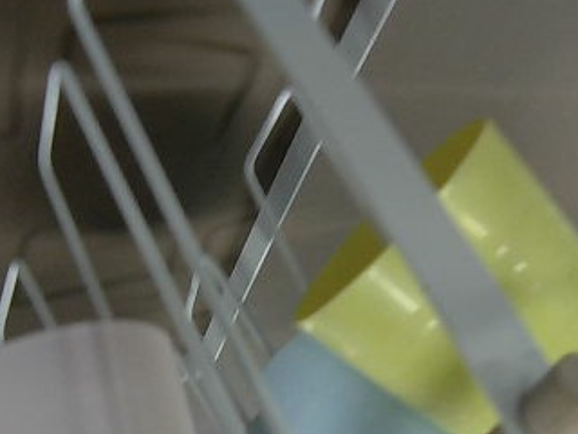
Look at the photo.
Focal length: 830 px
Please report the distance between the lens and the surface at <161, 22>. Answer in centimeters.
26 cm
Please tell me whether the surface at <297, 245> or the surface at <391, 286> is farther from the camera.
The surface at <297, 245>
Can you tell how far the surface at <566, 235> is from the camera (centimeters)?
21 cm
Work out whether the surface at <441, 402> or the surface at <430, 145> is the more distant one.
The surface at <430, 145>
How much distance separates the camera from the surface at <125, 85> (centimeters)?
27 cm
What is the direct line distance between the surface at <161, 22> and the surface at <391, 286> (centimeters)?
11 cm
